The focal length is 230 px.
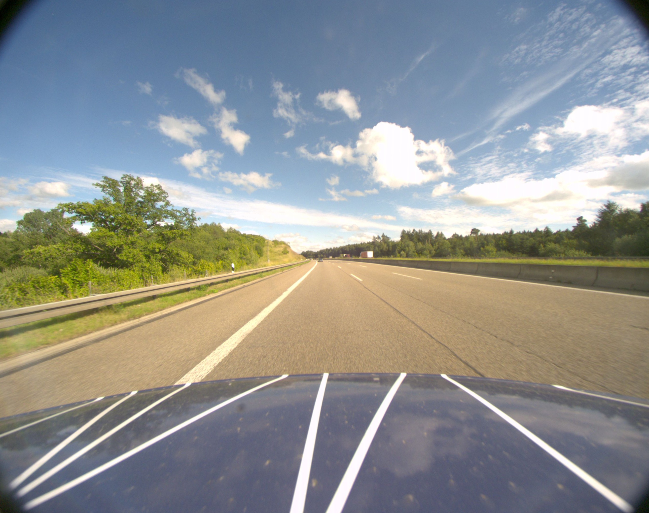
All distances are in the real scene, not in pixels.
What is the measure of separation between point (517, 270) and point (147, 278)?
25.5 m

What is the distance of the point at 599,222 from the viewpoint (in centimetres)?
6392

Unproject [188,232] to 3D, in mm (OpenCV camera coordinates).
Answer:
(-22333, -3898, 37982)

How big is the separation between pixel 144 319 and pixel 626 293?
15774 millimetres

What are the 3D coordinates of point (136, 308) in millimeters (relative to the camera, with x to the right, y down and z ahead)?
(-5973, 1660, 7322)

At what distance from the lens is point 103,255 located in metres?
32.8

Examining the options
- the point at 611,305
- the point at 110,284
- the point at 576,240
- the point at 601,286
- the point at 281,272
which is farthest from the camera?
the point at 576,240

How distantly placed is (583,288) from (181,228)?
50.8m

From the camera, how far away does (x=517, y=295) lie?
8294 millimetres

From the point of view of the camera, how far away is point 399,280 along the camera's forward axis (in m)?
14.7

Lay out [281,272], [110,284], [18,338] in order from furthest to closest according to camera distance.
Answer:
[281,272], [110,284], [18,338]

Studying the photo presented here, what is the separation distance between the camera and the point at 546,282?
10823 mm

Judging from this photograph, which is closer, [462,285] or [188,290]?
[188,290]

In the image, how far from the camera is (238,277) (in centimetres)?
1455

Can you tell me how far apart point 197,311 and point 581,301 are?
12.3m

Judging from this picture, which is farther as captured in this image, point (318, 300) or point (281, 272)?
point (281, 272)

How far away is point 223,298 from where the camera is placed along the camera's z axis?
9959 mm

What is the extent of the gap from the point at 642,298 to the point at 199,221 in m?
53.0

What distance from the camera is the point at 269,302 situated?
874 cm

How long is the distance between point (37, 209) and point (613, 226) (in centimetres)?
15325

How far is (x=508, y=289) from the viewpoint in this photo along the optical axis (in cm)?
973

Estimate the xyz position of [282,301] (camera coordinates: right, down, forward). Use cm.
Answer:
(-160, 173, 879)

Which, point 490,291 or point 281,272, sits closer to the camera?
point 490,291
